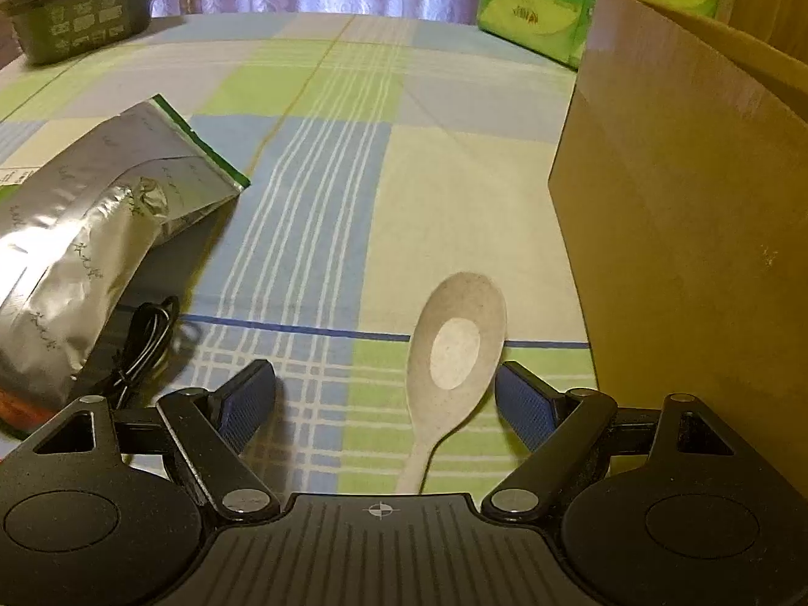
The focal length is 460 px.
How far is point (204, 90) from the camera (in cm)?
33.3
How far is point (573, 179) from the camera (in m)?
0.219
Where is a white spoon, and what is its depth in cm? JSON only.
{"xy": [457, 339], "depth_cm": 17.1}
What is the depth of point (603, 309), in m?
0.170
